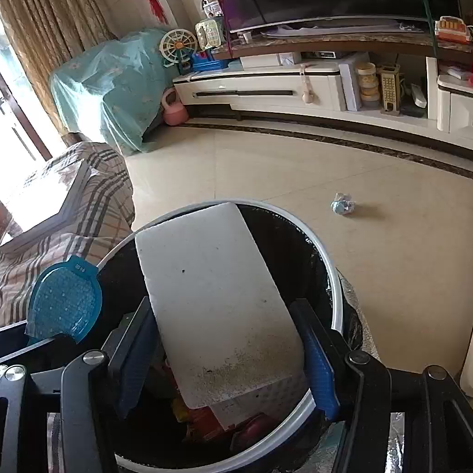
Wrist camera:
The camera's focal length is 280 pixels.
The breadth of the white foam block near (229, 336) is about 47 millimetres.
